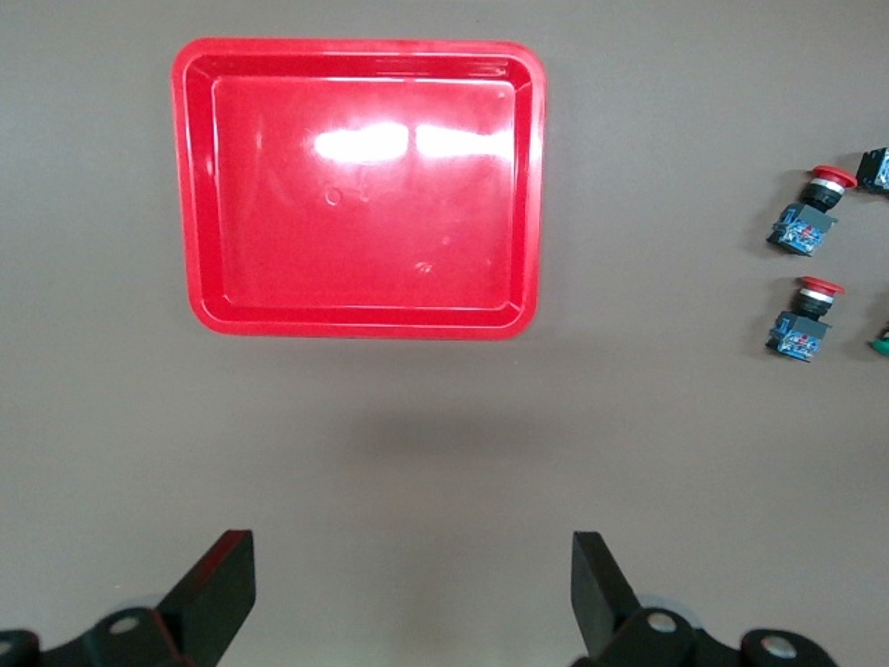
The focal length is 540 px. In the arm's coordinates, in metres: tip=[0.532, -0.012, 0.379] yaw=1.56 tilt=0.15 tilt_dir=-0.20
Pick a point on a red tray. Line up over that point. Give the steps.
Red tray: at (359, 177)
Spot straight below the gripper: (448, 315)
Offset right in the image ≈ -0.082 m
Offset up in the image ≈ 0.133 m
Image right, in the arm's axes = (cos(yaw), sin(yaw)) = (cos(1.56), sin(1.56)) = (0.011, 1.000)
Image up, in the arm's axes = (-sin(yaw), cos(yaw)) = (-1.000, 0.011)
Move = offset right · image right + offset up · image up = -0.082 · (0.011, 1.000) + 0.133 · (-1.000, 0.011) = (-0.134, -0.081) m
Goal = tip + move = (0.532, -0.012) + (-0.134, -0.081) = (0.398, -0.093) m
Distance to move = √((-0.134)² + (-0.081)²) = 0.157 m
Lined up before moving (within 0.02 m)? 0.157 ≥ 0.02, so no
